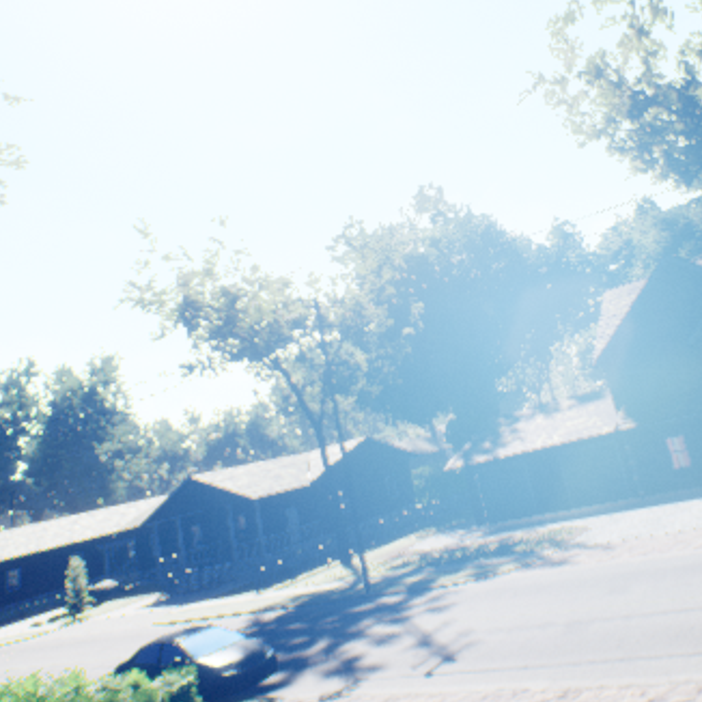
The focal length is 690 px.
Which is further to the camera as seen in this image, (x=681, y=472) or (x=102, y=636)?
(x=102, y=636)

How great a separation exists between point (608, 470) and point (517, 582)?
14599 mm

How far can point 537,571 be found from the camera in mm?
23932

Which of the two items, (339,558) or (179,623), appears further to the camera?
(339,558)

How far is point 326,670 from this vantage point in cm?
1972

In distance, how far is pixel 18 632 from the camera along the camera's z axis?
50.8 meters

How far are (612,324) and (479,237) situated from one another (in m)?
27.1

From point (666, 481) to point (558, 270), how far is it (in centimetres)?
3761

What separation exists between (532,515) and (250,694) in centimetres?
2276

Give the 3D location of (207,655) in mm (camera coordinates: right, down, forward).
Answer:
(-3353, 7588, 20193)

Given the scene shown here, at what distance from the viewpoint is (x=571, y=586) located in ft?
67.4

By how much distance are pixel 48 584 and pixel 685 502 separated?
54172 mm

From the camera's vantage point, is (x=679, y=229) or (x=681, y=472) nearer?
(x=681, y=472)

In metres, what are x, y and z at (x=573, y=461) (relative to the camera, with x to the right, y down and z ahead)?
(12.10, 5.88, 36.71)

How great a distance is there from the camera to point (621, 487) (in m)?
35.0

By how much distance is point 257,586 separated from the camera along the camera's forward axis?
37.9 metres

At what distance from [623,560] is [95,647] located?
80.2 feet

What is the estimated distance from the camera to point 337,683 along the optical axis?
18.3 m

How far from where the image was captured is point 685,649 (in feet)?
43.4

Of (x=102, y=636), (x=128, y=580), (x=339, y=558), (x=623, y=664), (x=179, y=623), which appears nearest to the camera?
(x=623, y=664)

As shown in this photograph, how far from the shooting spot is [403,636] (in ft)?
68.3

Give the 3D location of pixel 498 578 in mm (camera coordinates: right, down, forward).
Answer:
(5295, 7703, 24755)

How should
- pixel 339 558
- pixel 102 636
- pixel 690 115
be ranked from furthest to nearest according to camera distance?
pixel 339 558 → pixel 102 636 → pixel 690 115
